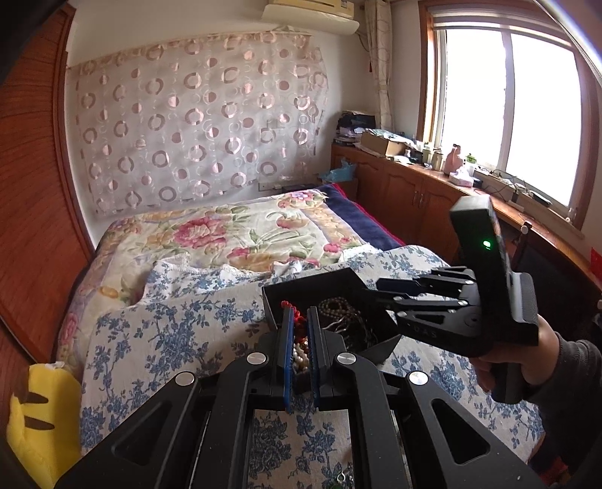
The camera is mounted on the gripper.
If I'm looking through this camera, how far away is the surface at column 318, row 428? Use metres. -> 0.191 metres.
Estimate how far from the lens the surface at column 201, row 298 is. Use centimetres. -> 33.6 centimetres.
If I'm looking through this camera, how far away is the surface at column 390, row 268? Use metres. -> 0.417 metres.
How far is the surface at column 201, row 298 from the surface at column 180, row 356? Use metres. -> 0.106 metres.
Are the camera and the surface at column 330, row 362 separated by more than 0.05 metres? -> Yes.
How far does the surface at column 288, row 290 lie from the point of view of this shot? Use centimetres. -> 29.8 centimetres.
